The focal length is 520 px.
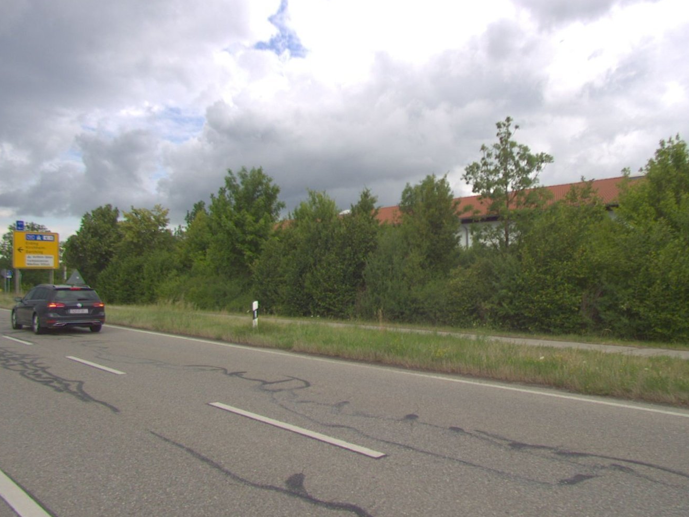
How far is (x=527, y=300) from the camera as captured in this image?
50.9ft

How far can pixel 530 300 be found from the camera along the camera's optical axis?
609 inches

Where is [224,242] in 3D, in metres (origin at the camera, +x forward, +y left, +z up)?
(33.38, 7.44, 0.92)

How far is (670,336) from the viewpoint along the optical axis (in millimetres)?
12544

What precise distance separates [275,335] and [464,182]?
9.16m

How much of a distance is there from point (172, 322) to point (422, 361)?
1296cm

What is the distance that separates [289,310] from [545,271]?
12771 millimetres

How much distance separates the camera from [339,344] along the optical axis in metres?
11.5

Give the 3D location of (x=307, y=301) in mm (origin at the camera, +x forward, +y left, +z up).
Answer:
(24269, 1669, -1968)

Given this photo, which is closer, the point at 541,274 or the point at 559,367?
the point at 559,367

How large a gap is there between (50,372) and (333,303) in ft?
46.0

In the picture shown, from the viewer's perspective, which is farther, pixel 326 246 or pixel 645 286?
pixel 326 246

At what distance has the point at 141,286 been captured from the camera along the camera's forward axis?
37.0 meters

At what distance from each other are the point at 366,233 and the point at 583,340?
11.0 m

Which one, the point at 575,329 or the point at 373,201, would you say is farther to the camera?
the point at 373,201

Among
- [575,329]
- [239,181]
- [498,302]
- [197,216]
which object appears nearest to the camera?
[575,329]

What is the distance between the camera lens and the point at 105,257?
46.4 meters

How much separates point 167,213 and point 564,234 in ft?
114

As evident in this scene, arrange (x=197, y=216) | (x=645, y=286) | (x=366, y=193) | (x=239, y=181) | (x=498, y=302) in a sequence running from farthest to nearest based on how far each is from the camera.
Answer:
(x=197, y=216)
(x=239, y=181)
(x=366, y=193)
(x=498, y=302)
(x=645, y=286)

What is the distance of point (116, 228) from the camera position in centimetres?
4815

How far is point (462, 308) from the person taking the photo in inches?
699

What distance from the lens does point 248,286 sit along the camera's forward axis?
101ft

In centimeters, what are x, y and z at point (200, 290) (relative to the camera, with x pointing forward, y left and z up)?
(3316, 890, -193)
